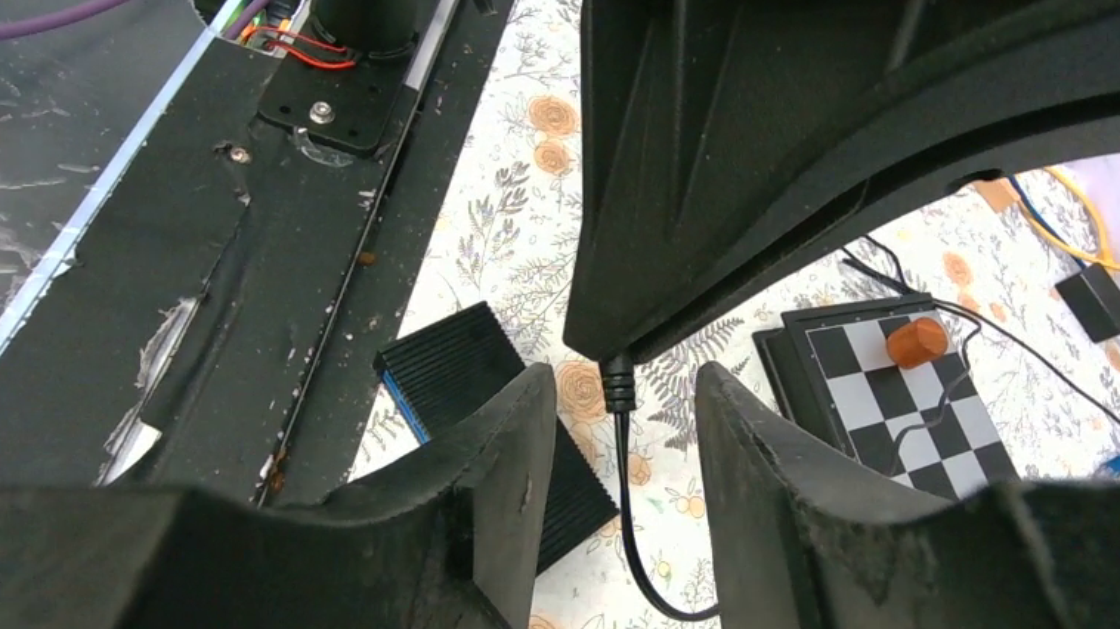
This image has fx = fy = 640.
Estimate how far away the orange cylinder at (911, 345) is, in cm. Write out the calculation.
Physical size ~ 4.1 cm
Edges: (889, 354), (946, 331)
Apparent size = sqrt((946 - 889)**2 + (354 - 331)**2) = 61 px
Distance = focal length * physical size / apparent size = 640 * 4.1 / 61 = 43.0 cm
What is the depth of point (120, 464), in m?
0.281
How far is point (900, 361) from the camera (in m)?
0.457
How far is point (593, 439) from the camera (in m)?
0.381
